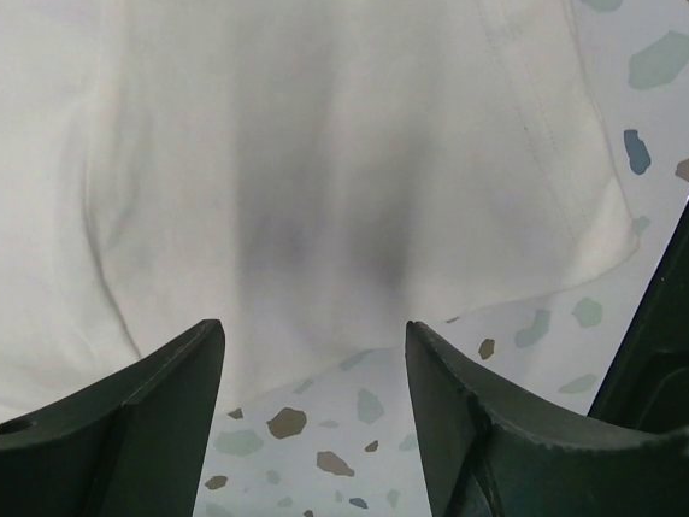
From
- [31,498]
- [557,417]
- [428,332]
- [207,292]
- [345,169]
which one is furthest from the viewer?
[207,292]

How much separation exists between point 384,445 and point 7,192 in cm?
18.3

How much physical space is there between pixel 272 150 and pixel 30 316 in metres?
0.124

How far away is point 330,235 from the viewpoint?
0.165 m

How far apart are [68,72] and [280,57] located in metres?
0.066

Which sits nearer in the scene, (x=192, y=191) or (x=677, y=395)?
(x=192, y=191)

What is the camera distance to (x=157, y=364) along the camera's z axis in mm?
103

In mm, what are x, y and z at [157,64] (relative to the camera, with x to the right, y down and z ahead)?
(-56, -58, 139)

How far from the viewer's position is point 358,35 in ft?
0.438

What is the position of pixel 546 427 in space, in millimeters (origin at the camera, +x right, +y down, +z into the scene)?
(30, 25, 69)

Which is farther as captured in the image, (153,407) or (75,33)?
(75,33)

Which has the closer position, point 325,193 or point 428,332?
point 428,332

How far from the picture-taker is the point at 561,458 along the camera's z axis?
49 millimetres

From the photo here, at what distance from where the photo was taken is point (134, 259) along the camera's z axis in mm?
172

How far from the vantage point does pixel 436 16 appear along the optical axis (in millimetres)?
131

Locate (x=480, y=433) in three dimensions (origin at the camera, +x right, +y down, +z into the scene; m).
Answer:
(0.022, 0.028, 0.076)

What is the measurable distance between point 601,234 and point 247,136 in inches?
4.88

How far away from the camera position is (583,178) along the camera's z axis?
0.152 m

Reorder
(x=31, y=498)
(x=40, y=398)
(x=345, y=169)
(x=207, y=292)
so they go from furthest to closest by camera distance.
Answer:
(x=40, y=398) → (x=207, y=292) → (x=345, y=169) → (x=31, y=498)

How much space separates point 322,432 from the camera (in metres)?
0.214

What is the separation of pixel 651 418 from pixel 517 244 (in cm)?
10.0

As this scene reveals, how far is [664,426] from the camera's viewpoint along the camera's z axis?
19.5cm
